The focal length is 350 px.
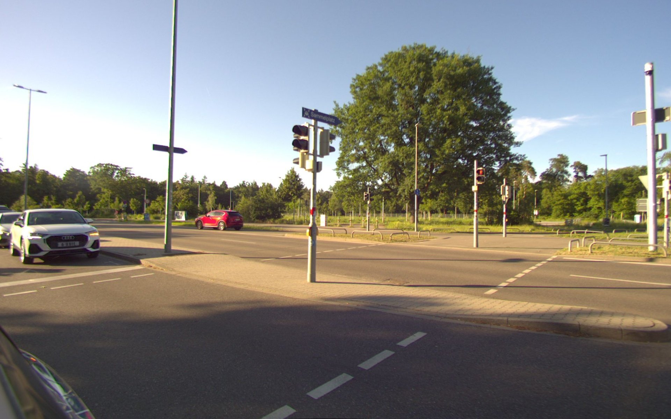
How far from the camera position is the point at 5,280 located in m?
7.29

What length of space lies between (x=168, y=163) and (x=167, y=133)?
969 mm

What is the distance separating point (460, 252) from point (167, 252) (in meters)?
9.73

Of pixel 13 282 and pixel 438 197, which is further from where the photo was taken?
pixel 438 197

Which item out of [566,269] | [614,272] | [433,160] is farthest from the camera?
[433,160]

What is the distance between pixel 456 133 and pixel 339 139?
15.1 m

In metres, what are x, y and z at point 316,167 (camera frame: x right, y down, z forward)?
(-0.28, -0.81, 7.13)

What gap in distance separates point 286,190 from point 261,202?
3.53m

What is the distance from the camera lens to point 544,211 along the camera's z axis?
122 feet

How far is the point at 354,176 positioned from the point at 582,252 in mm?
33451

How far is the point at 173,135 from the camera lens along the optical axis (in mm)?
11494

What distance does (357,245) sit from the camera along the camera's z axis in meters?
15.2

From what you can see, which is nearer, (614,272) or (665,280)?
(665,280)

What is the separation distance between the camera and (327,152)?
23.8ft

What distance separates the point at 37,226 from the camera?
33.4 ft

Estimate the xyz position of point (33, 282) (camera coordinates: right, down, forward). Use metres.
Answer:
(-6.07, 1.49, 7.13)

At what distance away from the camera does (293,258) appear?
1075 centimetres

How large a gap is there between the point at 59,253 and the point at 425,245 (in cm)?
1281

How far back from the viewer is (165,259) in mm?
9718

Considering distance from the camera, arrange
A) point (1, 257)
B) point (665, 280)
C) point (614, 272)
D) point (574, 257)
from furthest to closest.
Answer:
point (1, 257) > point (574, 257) > point (614, 272) > point (665, 280)

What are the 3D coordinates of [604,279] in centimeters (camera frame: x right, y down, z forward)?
(552, 140, 703)

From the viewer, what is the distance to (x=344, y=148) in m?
40.6

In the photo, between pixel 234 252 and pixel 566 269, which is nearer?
pixel 566 269
